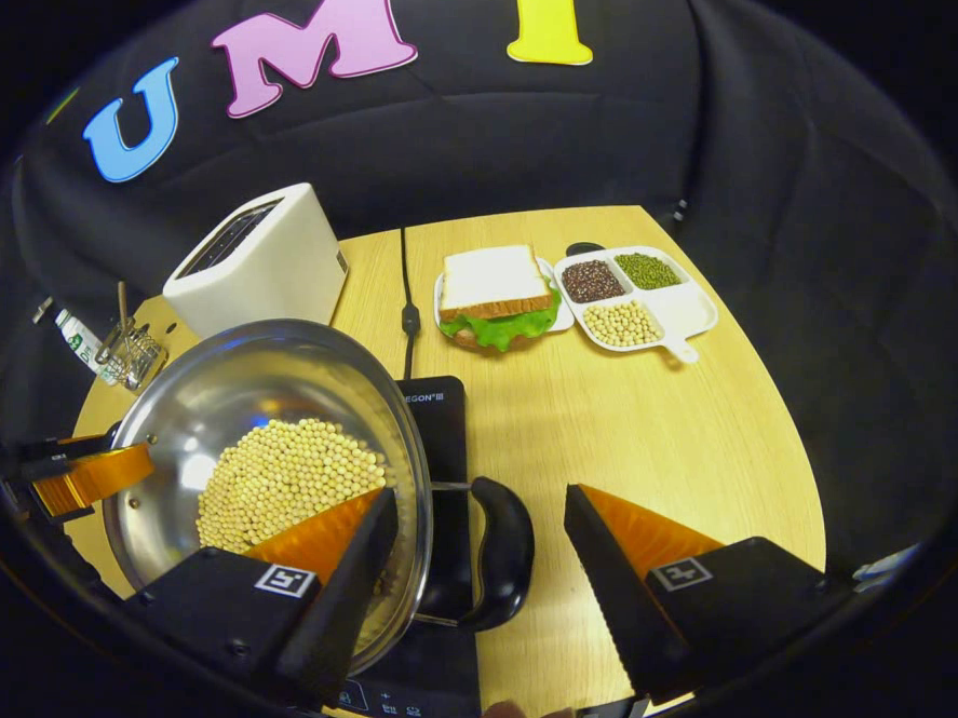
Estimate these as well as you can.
Prompt: Suppose the sandwich stays put and the white toaster is blown away from it. Would the white toaster drift to the right in the photo?
[a] yes
[b] no
Response: b

Prompt: If the aim is to nudge the white toaster so it ends up further from the sandwich, should the gripper contact the white toaster on its right or left side from the camera's perspective?
[a] right
[b] left
Response: a

